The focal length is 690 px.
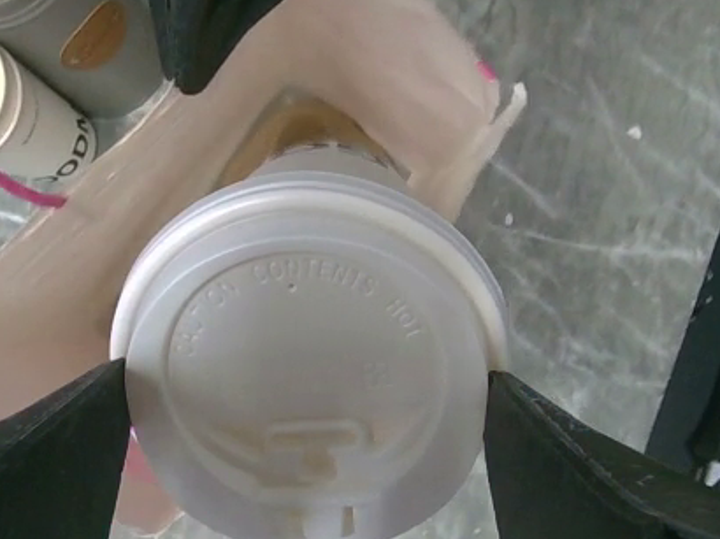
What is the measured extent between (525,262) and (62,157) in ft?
1.17

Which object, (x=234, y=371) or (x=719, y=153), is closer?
(x=234, y=371)

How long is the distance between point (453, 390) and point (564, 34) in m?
0.45

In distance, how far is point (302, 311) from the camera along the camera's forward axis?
0.451ft

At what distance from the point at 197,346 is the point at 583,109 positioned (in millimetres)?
433

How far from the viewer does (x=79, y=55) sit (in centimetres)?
48.6

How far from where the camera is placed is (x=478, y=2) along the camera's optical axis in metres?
0.54

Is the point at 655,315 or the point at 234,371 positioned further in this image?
the point at 655,315

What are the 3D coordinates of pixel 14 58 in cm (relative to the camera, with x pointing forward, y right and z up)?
(46.4, -23.4, 14.3)

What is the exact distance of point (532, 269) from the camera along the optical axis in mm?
485

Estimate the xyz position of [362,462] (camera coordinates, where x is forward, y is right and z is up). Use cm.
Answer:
(14.7, 0.1, -4.2)

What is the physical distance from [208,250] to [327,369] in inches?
1.35

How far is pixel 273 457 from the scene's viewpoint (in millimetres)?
147

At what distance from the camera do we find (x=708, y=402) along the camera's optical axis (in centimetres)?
44.8

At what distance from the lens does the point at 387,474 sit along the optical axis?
148 mm

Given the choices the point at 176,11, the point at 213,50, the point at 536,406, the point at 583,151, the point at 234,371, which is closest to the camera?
the point at 536,406

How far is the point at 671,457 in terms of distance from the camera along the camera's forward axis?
0.45 m

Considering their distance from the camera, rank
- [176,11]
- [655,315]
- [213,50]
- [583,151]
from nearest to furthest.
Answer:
1. [176,11]
2. [213,50]
3. [655,315]
4. [583,151]

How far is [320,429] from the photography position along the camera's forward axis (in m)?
0.14

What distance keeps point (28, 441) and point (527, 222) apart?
433 millimetres

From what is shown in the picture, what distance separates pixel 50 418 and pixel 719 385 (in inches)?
17.62

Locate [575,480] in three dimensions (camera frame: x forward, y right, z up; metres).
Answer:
(0.092, 0.029, -0.028)

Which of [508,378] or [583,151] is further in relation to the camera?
[583,151]
